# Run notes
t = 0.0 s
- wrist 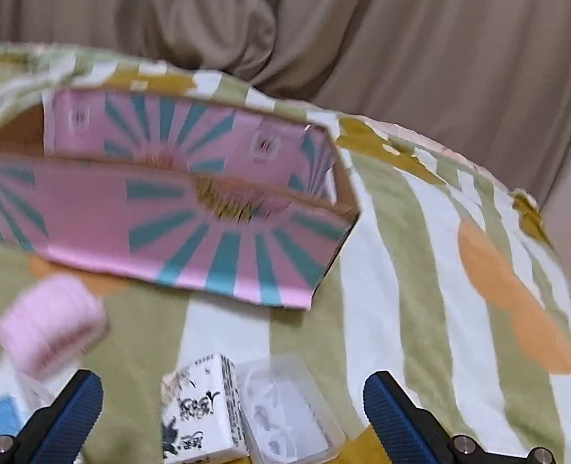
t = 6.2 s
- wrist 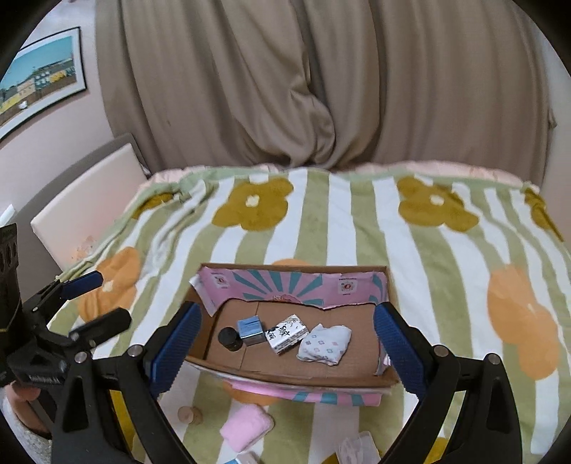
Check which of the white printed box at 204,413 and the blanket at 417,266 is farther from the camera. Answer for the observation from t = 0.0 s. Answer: The blanket.
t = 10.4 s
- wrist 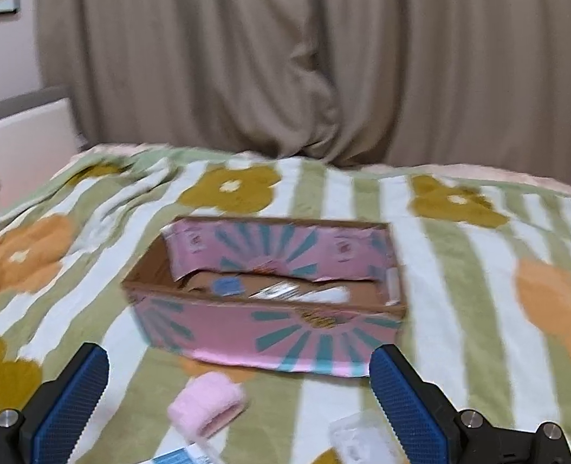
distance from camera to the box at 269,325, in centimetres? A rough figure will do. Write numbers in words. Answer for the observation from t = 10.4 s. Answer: Thirty-two centimetres.
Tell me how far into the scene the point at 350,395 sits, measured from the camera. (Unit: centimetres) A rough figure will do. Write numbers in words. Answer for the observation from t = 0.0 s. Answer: Twenty-two centimetres.
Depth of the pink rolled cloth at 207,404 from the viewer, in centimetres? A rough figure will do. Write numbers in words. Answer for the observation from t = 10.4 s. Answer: Twenty-nine centimetres.
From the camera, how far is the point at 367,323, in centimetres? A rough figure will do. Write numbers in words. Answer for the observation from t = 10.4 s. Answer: Thirty-one centimetres.
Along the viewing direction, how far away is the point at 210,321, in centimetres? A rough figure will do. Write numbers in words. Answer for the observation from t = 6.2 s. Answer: Thirty-seven centimetres.
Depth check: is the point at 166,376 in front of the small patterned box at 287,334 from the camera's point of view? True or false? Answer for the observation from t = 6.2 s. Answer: True.
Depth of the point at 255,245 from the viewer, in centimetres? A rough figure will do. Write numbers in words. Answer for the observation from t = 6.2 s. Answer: Fifty-three centimetres.
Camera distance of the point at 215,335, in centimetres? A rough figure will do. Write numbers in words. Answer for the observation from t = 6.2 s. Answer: Thirty-six centimetres.
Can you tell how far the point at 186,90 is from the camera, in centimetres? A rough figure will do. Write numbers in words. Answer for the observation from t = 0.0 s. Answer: Sixty-three centimetres.
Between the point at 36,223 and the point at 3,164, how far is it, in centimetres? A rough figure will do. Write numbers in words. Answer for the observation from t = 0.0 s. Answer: Six centimetres.
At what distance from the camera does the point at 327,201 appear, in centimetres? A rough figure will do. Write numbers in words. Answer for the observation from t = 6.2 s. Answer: Sixty-one centimetres.
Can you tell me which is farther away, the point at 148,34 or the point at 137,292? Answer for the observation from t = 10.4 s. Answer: The point at 148,34.
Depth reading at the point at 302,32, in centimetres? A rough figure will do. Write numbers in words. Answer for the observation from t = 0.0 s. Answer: Seventy-three centimetres.
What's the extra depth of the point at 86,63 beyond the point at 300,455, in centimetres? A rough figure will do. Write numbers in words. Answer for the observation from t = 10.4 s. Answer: Sixty-eight centimetres.
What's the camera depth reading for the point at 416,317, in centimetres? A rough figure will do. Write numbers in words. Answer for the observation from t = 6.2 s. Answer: Thirty-one centimetres.
